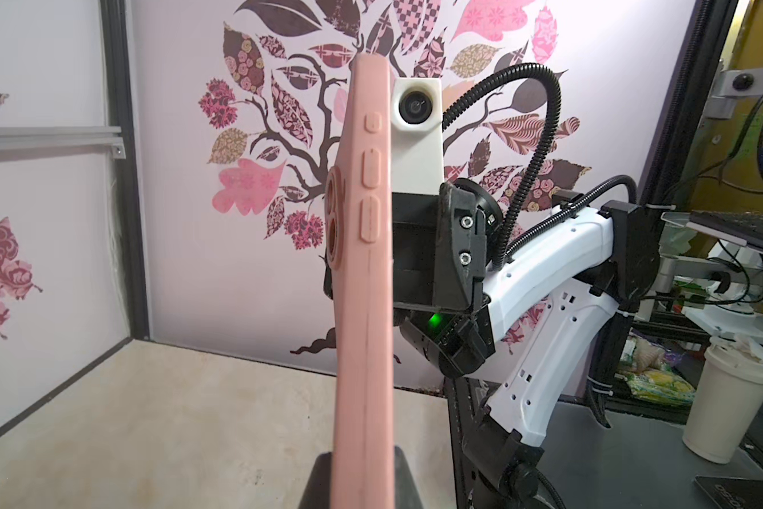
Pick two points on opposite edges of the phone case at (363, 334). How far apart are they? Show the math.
Actual size ≈ 1.0 cm
Opposite edges: (337, 334), (392, 334)
Size in pixels = 392 - 337 = 55 px
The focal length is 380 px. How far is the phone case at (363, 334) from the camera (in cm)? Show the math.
Distance = focal length · actual size / size in pixels = 380 · 1.0 / 55 = 6.9 cm
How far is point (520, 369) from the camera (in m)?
0.48
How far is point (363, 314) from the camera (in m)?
0.07
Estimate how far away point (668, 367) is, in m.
0.91
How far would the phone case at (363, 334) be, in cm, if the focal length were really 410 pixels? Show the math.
Distance = focal length · actual size / size in pixels = 410 · 1.0 / 55 = 7.5 cm
